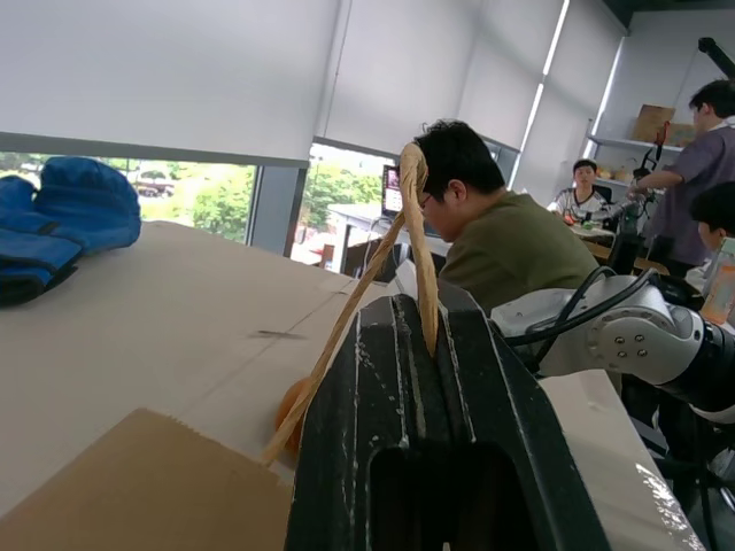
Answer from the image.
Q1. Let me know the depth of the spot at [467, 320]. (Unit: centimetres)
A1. 7.1

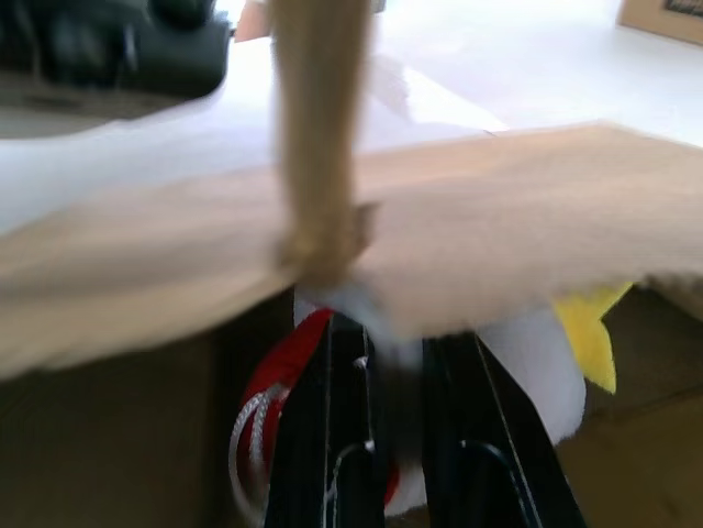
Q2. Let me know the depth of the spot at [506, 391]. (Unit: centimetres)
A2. 6.7

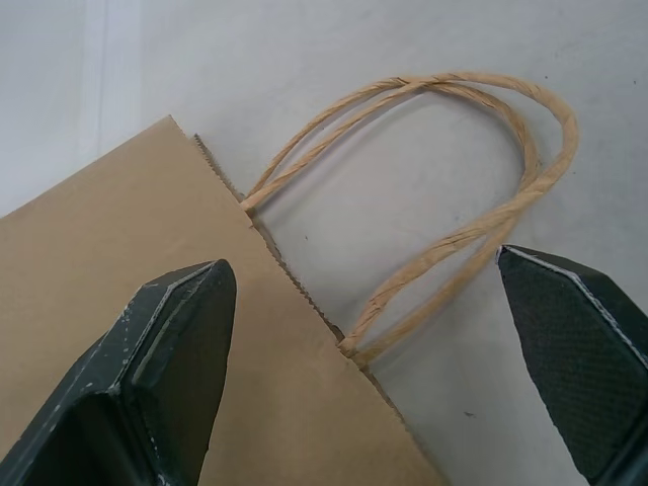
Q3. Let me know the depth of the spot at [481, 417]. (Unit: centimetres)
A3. 9.6

